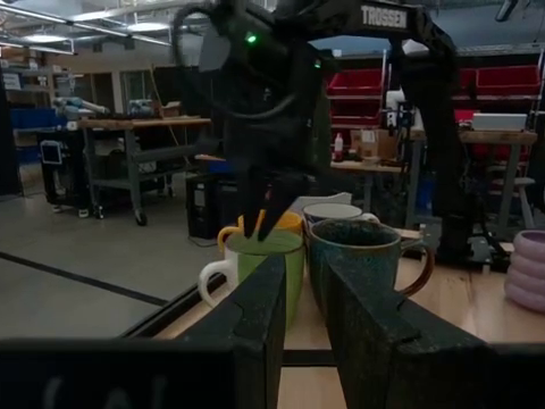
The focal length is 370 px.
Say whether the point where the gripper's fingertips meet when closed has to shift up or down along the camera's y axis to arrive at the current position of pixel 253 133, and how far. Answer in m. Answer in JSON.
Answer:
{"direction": "up", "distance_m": 0.089}

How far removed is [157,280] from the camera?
247.5cm

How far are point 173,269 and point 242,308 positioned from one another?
2.70 meters

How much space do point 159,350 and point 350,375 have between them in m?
0.06

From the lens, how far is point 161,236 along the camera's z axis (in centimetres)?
328.1

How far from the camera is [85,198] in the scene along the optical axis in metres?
3.76

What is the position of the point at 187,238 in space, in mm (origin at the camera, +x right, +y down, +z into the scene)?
(-749, 297, 3264)

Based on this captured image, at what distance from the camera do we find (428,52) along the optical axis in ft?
1.73

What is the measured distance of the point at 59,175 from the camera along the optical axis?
371.5cm

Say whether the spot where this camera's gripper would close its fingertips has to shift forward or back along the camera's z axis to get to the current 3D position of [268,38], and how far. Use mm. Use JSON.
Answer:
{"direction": "forward", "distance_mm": 231}

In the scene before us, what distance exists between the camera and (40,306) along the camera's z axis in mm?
2122

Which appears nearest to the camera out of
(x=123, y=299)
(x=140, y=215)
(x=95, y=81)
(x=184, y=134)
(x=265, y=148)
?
(x=265, y=148)

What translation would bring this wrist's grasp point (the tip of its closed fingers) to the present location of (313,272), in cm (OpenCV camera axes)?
(3.4, 5.4, 29.4)

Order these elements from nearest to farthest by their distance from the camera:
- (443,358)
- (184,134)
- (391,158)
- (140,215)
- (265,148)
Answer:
(443,358)
(265,148)
(391,158)
(140,215)
(184,134)

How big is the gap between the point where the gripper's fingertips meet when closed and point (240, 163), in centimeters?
28.8

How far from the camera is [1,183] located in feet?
13.88

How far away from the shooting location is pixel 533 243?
531 millimetres

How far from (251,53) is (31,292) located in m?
2.52

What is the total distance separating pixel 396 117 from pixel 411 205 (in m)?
0.63

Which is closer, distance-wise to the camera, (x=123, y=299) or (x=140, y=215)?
(x=123, y=299)

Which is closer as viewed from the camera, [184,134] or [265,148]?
[265,148]

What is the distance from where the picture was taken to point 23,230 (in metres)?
3.38

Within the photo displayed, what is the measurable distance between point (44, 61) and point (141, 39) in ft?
4.56

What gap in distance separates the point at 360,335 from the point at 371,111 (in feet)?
11.93

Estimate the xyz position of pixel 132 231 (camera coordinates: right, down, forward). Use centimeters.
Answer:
(-130.7, 24.9, 342.9)

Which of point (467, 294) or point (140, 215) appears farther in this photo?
point (140, 215)

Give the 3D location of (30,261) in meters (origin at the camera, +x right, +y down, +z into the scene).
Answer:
(-1.800, 0.426, 2.718)
